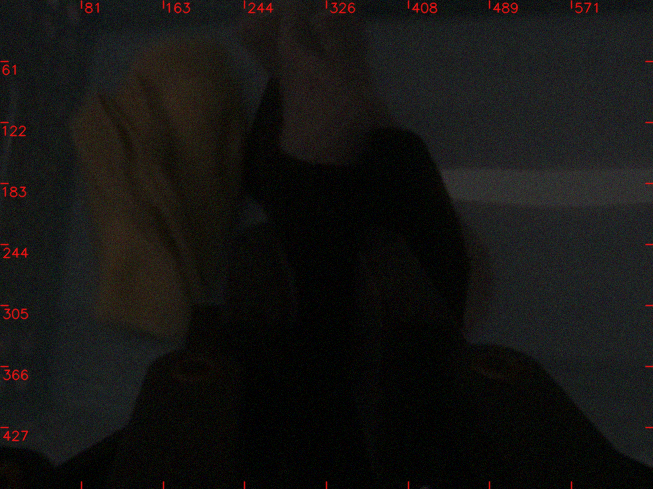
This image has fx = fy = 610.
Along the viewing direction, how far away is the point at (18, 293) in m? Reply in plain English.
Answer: That's 0.236 m.
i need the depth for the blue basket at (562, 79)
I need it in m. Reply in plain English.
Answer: Its depth is about 0.250 m.
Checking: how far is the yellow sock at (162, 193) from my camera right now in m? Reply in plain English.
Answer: I'd say 0.215 m.
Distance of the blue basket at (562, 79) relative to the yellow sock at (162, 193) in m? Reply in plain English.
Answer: 0.164 m or so.
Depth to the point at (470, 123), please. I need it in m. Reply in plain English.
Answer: Around 0.254 m.
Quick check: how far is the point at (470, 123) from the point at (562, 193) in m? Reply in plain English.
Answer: That's roughly 0.045 m.
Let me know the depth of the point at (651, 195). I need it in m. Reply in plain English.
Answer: About 0.242 m from the camera.
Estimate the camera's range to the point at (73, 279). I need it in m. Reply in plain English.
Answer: That's 0.266 m.
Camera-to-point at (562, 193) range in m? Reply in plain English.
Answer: 0.246 m.
